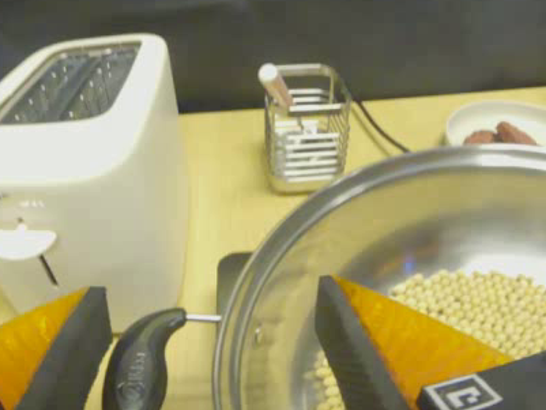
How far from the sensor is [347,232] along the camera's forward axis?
240mm

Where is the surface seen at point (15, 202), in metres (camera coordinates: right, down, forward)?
(-0.126, 0.004, 0.190)

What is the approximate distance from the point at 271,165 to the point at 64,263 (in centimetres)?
24.3

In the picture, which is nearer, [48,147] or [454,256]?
[48,147]

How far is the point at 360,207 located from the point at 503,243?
0.120 meters

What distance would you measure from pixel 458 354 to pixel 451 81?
1.964 ft

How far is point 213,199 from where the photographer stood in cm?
41.5

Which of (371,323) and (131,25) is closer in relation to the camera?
(371,323)

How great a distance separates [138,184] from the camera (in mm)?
213

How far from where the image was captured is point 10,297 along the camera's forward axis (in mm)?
256

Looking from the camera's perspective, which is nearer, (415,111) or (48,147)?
(48,147)

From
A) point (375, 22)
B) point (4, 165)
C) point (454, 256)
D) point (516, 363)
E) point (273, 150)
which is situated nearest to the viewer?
point (516, 363)

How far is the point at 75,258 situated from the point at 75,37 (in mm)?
375

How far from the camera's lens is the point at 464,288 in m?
0.260

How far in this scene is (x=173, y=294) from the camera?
0.294 m

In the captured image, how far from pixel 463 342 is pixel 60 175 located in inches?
7.02

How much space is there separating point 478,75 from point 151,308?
593mm

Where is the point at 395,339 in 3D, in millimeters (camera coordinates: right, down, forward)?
(34, 44, 113)

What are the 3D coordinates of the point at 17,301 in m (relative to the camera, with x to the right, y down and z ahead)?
(-0.169, 0.086, 0.258)

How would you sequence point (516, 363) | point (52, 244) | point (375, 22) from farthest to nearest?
point (375, 22) > point (52, 244) > point (516, 363)

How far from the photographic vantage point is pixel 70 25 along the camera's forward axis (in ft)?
1.444

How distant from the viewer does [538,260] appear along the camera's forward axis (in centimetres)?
26.5

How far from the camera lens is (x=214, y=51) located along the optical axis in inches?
19.89
